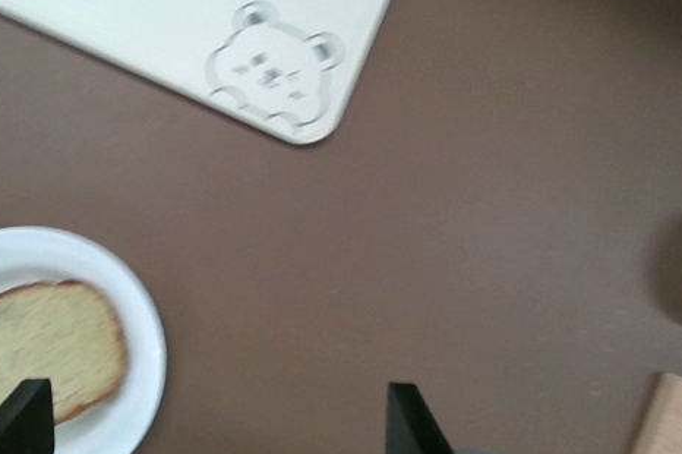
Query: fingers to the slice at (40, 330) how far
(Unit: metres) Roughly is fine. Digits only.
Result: 0.33
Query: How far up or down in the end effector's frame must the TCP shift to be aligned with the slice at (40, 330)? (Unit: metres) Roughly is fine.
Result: 0.08 down
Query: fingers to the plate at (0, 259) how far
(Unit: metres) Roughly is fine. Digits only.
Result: 0.37
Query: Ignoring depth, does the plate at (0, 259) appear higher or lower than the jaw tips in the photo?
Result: higher
